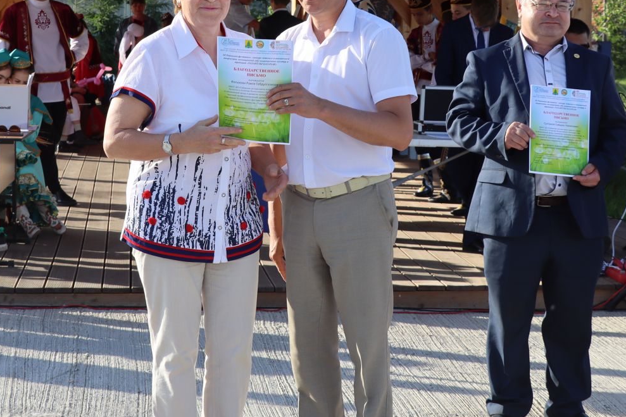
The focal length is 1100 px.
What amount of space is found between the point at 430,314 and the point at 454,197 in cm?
379

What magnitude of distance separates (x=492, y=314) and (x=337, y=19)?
142 centimetres

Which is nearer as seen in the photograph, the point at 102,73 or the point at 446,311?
the point at 446,311

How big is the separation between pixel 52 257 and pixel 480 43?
11.8 ft

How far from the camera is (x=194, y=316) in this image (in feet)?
10.7

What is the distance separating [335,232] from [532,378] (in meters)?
2.02

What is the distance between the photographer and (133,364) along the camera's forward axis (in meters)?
4.91

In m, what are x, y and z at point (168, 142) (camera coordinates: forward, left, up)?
(3.06, 0.41, 0.18)

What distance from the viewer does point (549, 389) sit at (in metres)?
4.29

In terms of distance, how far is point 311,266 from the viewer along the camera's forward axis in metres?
3.39

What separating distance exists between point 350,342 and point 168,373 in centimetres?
56

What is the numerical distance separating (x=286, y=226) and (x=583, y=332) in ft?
4.46

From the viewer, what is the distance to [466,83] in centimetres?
419

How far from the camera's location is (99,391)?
4.53 m

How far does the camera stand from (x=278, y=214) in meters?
3.53

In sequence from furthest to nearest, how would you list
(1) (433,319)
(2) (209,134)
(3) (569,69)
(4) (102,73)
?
(4) (102,73)
(1) (433,319)
(3) (569,69)
(2) (209,134)

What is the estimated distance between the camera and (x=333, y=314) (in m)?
3.47

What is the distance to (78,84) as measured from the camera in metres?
13.8

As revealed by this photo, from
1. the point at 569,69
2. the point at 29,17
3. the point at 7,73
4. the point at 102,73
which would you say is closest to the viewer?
the point at 569,69

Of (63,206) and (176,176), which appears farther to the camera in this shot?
(63,206)

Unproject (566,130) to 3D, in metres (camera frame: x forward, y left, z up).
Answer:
(3.91, -0.88, 0.27)

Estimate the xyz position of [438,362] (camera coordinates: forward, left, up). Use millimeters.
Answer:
(5146, -569, -702)

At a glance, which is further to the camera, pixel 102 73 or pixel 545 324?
pixel 102 73
